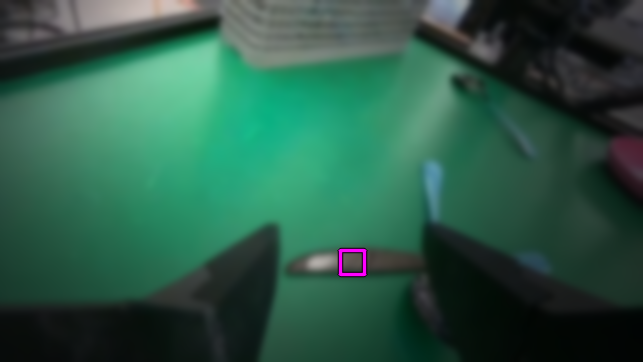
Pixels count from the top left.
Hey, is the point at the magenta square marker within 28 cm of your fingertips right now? yes
